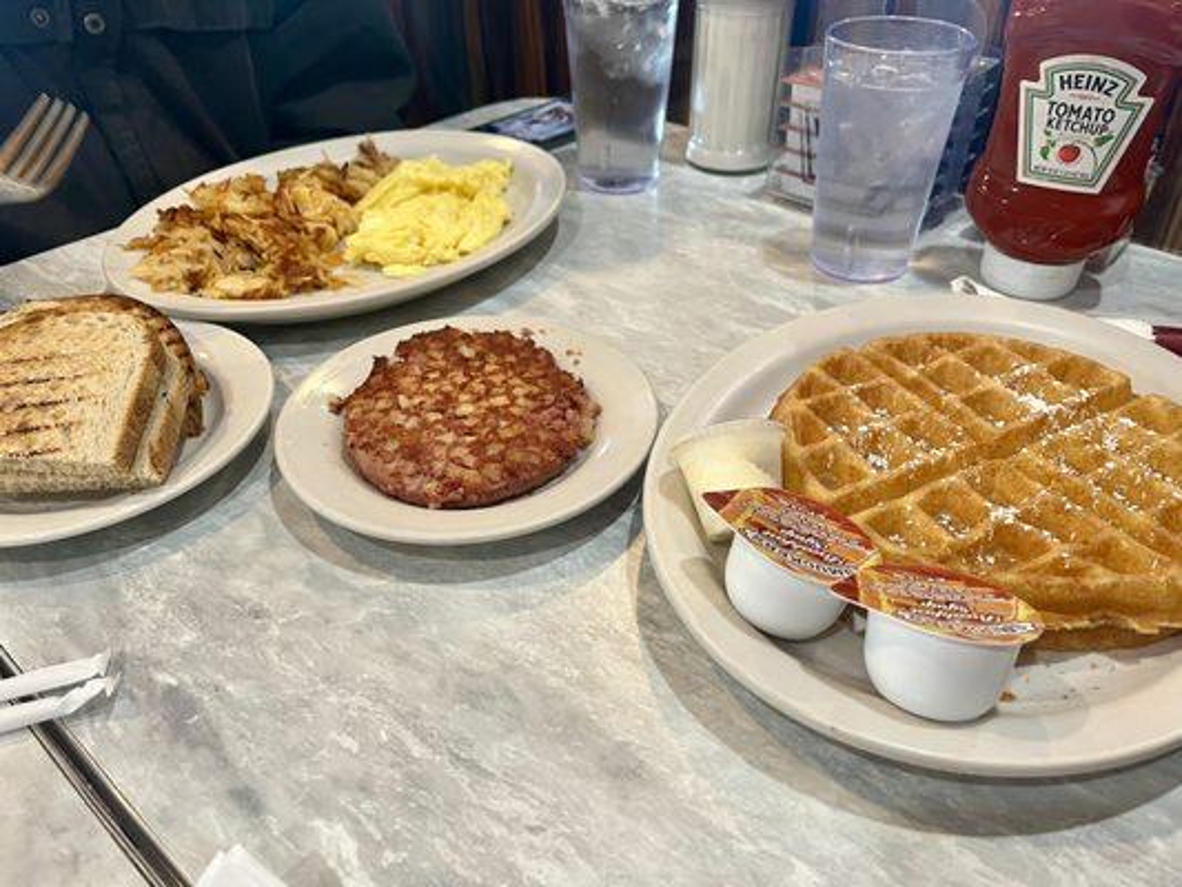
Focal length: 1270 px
Q: between the plastic tumbler at (881,138) and the syrup cup lid at (943,604) which is further from camera
[1] the plastic tumbler
[2] the syrup cup lid
A: 1
Q: How long would the syrup cup lid at (943,604) be if I held it up to a ruler?
[1] 7 centimetres
[2] 3 centimetres
[3] 4 centimetres
[4] 10 centimetres
A: 1
Q: Length of the plastic tumbler at (881,138) (longest side)?
[1] 9 centimetres
[2] 13 centimetres
A: 2
Q: Can you tell how far the syrup cup at (934,670) is from the camera?
[1] 162 centimetres
[2] 325 centimetres
[3] 40 centimetres
[4] 80 centimetres
A: 3
